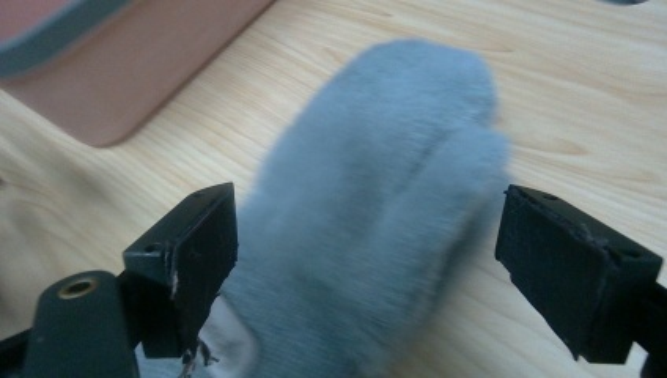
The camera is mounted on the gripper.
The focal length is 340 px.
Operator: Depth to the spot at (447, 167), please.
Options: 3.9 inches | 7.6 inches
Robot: 7.6 inches
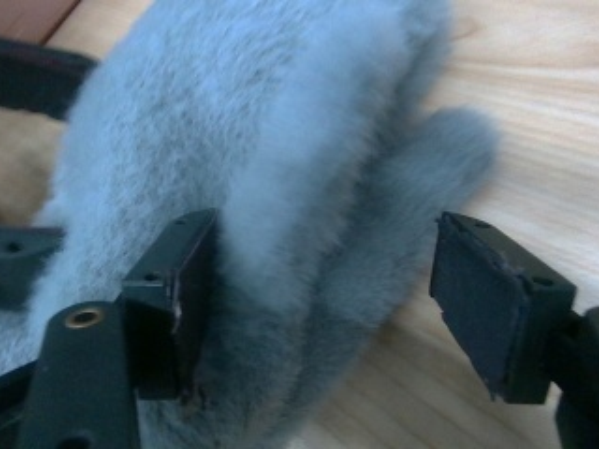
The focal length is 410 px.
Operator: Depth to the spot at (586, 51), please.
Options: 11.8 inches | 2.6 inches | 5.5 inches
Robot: 5.5 inches
